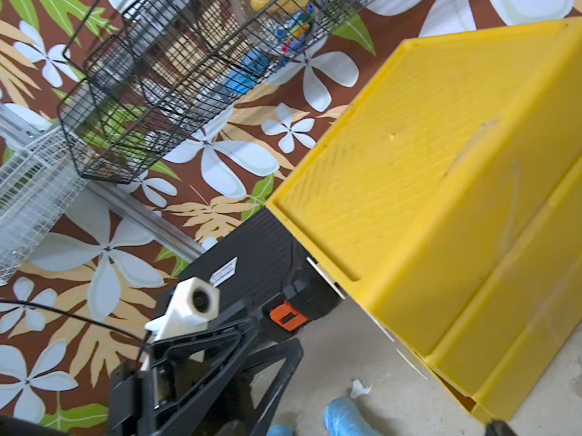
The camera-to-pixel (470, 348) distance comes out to 22.0 cm.
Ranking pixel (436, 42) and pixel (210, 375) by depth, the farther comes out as pixel (436, 42).
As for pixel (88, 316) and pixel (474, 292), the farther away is pixel (88, 316).
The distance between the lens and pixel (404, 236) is 18.6 cm.
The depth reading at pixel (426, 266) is 18.4 cm.
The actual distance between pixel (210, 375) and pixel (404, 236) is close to 14.4 cm.
